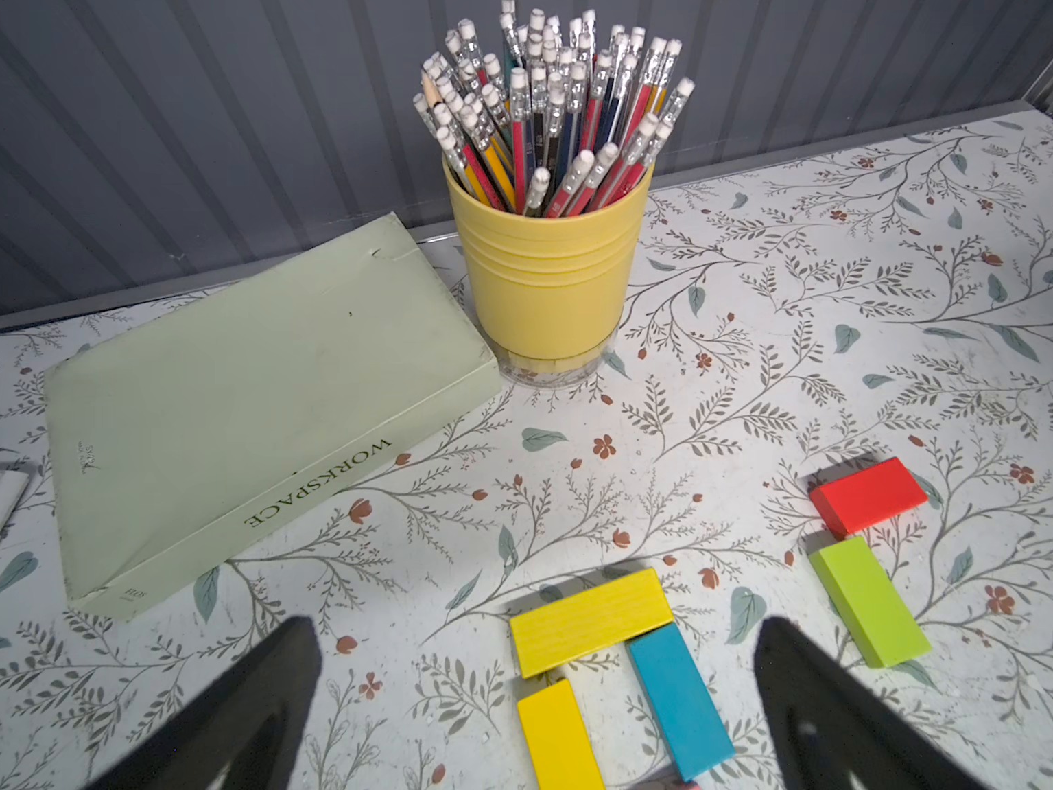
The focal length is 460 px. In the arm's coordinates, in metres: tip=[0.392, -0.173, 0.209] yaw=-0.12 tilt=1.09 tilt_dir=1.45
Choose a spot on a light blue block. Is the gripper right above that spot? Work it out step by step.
Light blue block: at (701, 745)
Spot straight below the gripper: (538, 690)
Gap right in the image ≈ 0.081 m
Gap up in the image ≈ -0.022 m
Image right, in the arm's axes = (cos(yaw), sin(yaw)) = (cos(-0.12), sin(-0.12)) = (0.993, -0.120)
Image up, in the arm's axes = (-sin(yaw), cos(yaw)) = (0.120, 0.993)
Move = gap right · image right + gap up · image up = 0.081 · (0.993, -0.120) + (-0.022) · (0.120, 0.993) = (0.078, -0.032) m
Target = tip + move = (0.392, -0.173) + (0.078, -0.032) = (0.470, -0.205) m
Distance to move = √(0.078² + (-0.032)²) = 0.084 m
Lined up (within 0.02 m)? 0.084 ≥ 0.02, so no
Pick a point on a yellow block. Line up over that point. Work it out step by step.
Yellow block: at (610, 613)
Spot straight below the gripper: (538, 690)
Gap right in the image ≈ 0.041 m
Gap up in the image ≈ 0.034 m
Image right, in the arm's axes = (cos(yaw), sin(yaw)) = (cos(-0.12), sin(-0.12)) = (0.993, -0.120)
Image up, in the arm's axes = (-sin(yaw), cos(yaw)) = (0.120, 0.993)
Move = gap right · image right + gap up · image up = 0.041 · (0.993, -0.120) + 0.034 · (0.120, 0.993) = (0.045, 0.029) m
Target = tip + move = (0.392, -0.173) + (0.045, 0.029) = (0.437, -0.144) m
Distance to move = √(0.045² + 0.029²) = 0.054 m
Already lined up (within 0.02 m)? 0.054 ≥ 0.02, so no
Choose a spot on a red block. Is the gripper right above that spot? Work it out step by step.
Red block: at (870, 496)
Spot straight below the gripper: (538, 690)
Gap right in the image ≈ 0.210 m
Gap up in the image ≈ 0.095 m
Image right, in the arm's axes = (cos(yaw), sin(yaw)) = (cos(-0.12), sin(-0.12)) = (0.993, -0.120)
Image up, in the arm's axes = (-sin(yaw), cos(yaw)) = (0.120, 0.993)
Move = gap right · image right + gap up · image up = 0.210 · (0.993, -0.120) + 0.095 · (0.120, 0.993) = (0.220, 0.069) m
Target = tip + move = (0.392, -0.173) + (0.220, 0.069) = (0.612, -0.104) m
Distance to move = √(0.220² + 0.069²) = 0.231 m
Lined up (within 0.02 m)? 0.231 ≥ 0.02, so no
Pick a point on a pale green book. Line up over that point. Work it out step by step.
Pale green book: at (226, 414)
Spot straight below the gripper: (538, 690)
Gap right in the image ≈ -0.205 m
Gap up in the image ≈ 0.145 m
Image right, in the arm's axes = (cos(yaw), sin(yaw)) = (cos(-0.12), sin(-0.12)) = (0.993, -0.120)
Image up, in the arm's axes = (-sin(yaw), cos(yaw)) = (0.120, 0.993)
Move = gap right · image right + gap up · image up = -0.205 · (0.993, -0.120) + 0.145 · (0.120, 0.993) = (-0.186, 0.169) m
Target = tip + move = (0.392, -0.173) + (-0.186, 0.169) = (0.206, -0.004) m
Distance to move = √((-0.186)² + 0.169²) = 0.251 m
Already lined up (within 0.02 m)? 0.251 ≥ 0.02, so no
